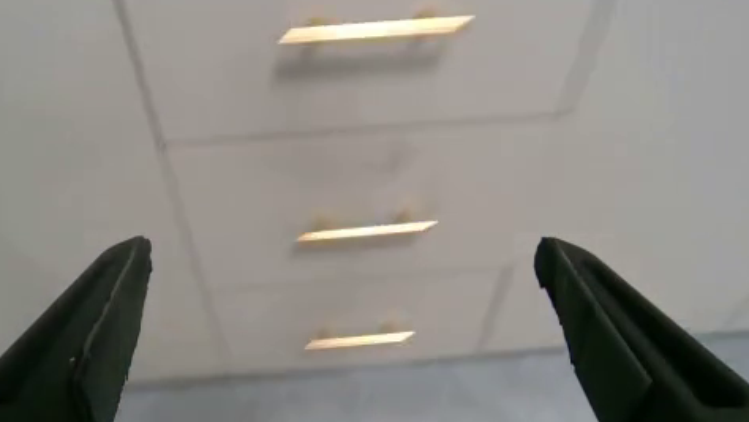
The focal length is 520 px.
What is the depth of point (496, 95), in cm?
52.0
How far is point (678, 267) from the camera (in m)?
0.772
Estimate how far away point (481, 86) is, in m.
0.509
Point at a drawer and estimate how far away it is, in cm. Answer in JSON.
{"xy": [239, 84], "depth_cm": 48.2}
